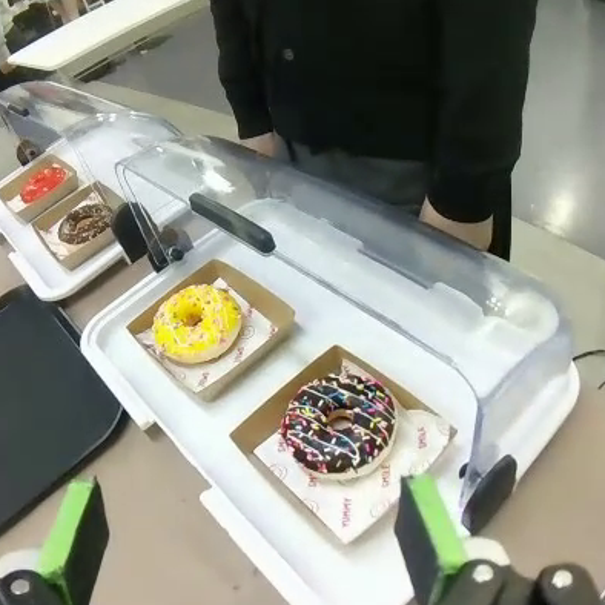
[request] From this photo, how wide is the yellow donut? Use centimetres. Format: JSON
[reply] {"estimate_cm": 8.9}
[request] What's the depth of the black tray at x=8, y=407 in this frame? Use centimetres. Format: JSON
[reply] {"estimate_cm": 65.8}
[request] Compute the norm of the vector from the white display tray at x=346, y=590 to the black tray at x=8, y=407. Use centimetres. Format: JSON
[reply] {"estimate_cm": 46.7}
[request] Identify the one closer to the camera: the yellow donut or the white display tray at x=346, y=590. Format: JSON
[reply] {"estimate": "white display tray"}
